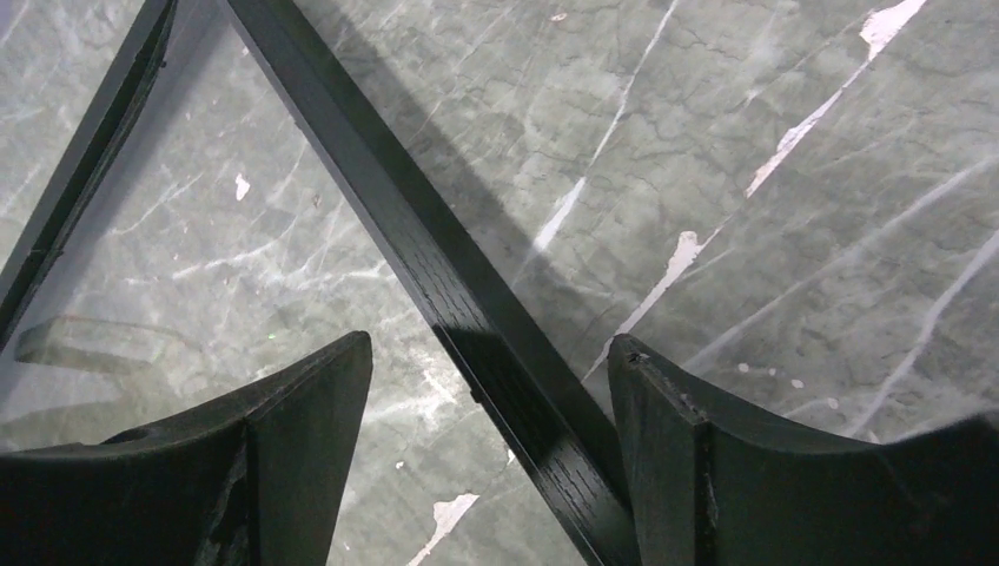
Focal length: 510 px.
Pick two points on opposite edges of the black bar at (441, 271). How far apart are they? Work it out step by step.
Actual size ≈ 2.7 cm
Endpoints: (410, 293), (477, 248)
Size in the image = √((477 - 410)² + (293 - 248)²) = 81 px
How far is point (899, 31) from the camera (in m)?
0.126
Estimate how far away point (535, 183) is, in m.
0.171
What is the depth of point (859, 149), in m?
0.128
